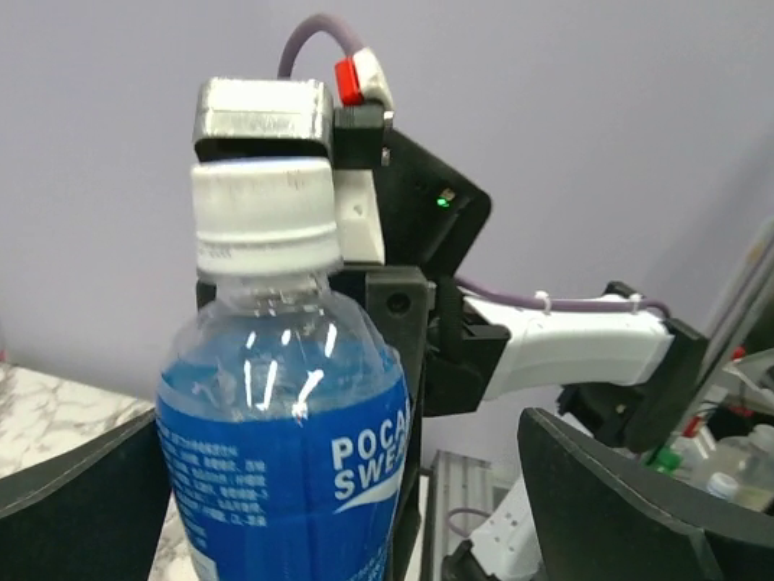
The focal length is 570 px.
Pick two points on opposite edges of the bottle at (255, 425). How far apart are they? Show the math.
Real span ≈ 5.4 cm
Opposite edges: (160, 433), (409, 414)
Span in pixels = √((409 − 160)² + (433 − 414)²) = 250 px
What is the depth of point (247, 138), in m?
0.17
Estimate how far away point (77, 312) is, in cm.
88.8
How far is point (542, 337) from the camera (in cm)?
36.6
